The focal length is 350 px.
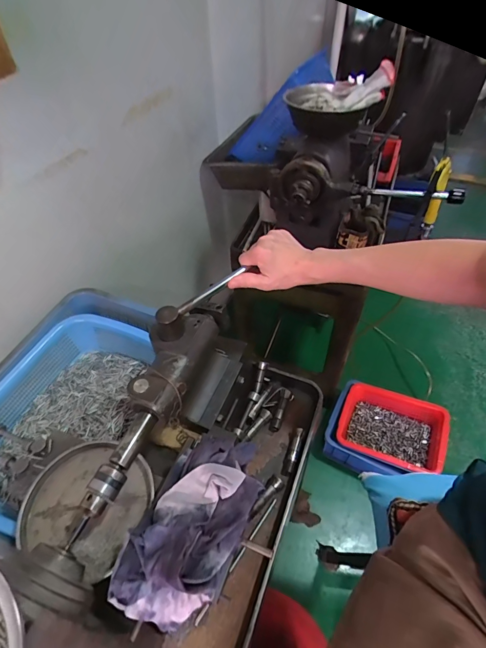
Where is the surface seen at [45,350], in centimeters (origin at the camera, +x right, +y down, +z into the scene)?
(-36.2, 4.9, 64.6)

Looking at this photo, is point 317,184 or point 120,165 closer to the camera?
point 317,184

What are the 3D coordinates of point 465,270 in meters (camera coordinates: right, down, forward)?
(0.237, -0.057, 0.374)

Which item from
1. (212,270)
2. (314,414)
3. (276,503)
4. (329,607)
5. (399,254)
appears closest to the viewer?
(399,254)

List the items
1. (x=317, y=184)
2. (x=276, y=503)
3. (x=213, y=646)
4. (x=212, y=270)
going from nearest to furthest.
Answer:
1. (x=213, y=646)
2. (x=276, y=503)
3. (x=317, y=184)
4. (x=212, y=270)

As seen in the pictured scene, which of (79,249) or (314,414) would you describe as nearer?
(314,414)

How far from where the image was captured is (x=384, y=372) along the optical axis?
1.578 m

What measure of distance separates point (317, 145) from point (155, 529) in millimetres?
820

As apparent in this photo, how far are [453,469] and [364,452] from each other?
0.422m

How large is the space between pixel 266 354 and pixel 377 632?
104.9 centimetres

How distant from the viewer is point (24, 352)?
0.614 metres

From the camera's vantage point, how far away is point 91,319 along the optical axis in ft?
2.189

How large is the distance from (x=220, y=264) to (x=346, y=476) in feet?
3.166

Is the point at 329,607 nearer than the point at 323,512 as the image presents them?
Yes

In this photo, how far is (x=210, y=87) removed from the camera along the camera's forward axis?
1083mm

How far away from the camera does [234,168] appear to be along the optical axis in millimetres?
1085

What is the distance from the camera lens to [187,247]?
121.0 centimetres

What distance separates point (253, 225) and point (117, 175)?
0.383 metres

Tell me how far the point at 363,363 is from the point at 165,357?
130.8 cm

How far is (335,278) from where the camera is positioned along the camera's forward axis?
1.495 feet

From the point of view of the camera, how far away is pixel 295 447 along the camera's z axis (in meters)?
0.595

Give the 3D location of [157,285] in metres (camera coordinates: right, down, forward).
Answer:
(-0.261, -0.118, 1.073)

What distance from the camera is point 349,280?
0.450 m
